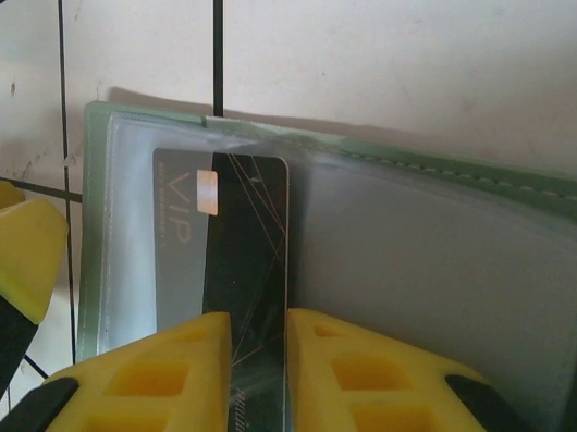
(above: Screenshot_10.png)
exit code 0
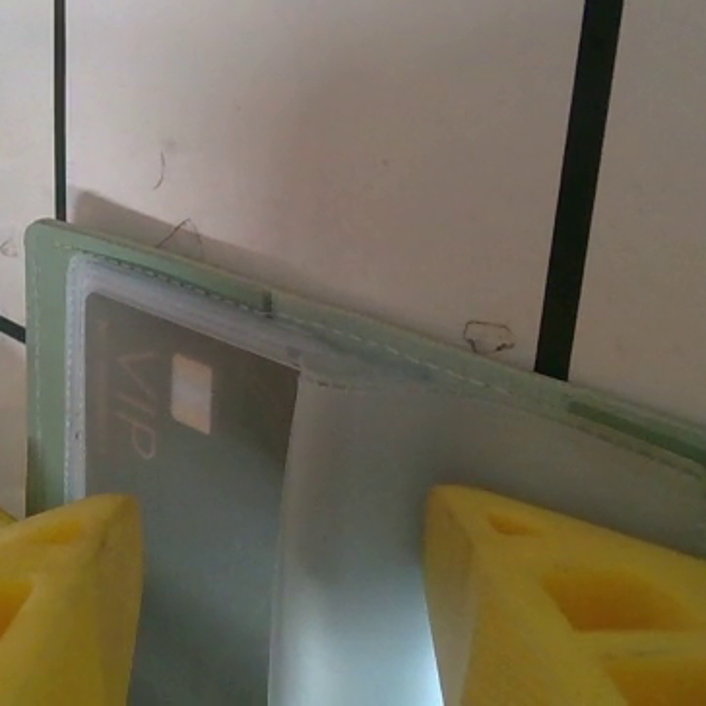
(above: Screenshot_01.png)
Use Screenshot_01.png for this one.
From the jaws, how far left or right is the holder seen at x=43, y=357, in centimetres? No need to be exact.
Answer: Left by 5 cm
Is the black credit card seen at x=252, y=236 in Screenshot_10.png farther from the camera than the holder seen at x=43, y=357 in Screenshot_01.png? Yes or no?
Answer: No
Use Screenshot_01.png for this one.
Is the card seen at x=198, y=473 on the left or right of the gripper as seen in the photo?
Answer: Left
